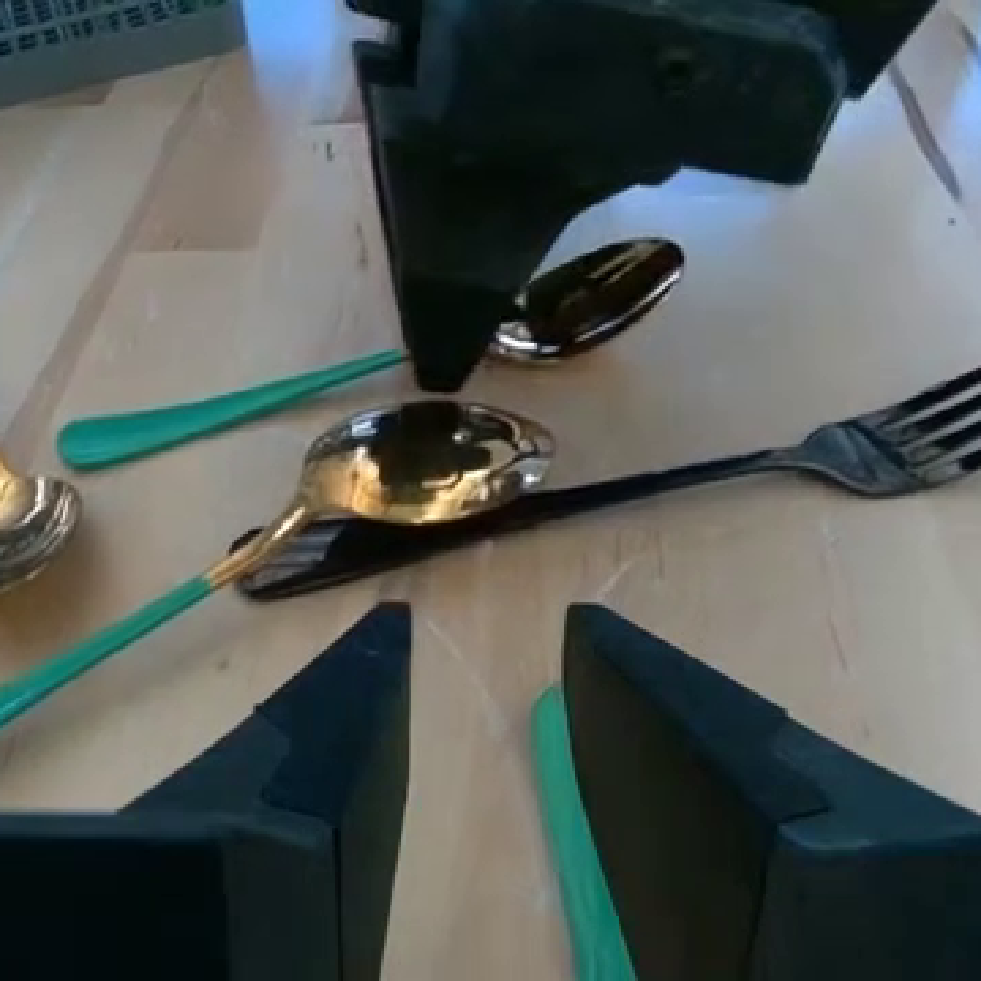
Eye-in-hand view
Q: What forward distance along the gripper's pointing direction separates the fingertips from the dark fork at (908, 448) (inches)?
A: 4.0 inches
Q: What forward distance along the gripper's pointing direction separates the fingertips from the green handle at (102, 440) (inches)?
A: 5.0 inches
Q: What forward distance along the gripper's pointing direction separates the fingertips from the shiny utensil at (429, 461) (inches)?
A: 3.7 inches
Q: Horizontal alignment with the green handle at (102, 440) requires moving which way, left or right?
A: left
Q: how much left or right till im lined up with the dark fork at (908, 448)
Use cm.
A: right: 11.3 centimetres
